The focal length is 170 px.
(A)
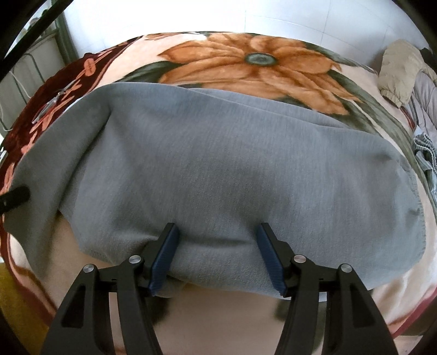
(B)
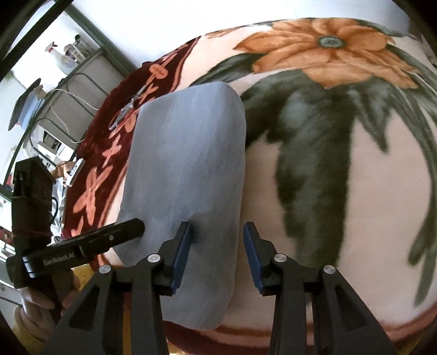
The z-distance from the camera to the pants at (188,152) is 0.14 m.
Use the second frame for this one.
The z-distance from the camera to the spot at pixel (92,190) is 0.32 m.
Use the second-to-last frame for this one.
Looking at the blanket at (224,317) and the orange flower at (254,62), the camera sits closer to the blanket.
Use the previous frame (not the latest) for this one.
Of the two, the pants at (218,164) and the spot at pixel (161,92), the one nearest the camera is the pants at (218,164).
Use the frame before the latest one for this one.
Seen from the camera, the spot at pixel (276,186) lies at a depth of 0.12 m.
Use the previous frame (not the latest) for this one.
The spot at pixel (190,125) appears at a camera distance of 0.15 m.
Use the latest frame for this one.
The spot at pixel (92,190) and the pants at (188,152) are 0.34 m apart.
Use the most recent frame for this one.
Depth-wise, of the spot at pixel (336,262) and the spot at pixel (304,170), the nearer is the spot at pixel (336,262).
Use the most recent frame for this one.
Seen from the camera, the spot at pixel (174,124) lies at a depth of 0.16 m.
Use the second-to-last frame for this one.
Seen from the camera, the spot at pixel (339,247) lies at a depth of 0.10 m.
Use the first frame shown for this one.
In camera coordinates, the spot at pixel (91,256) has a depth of 0.10 m.
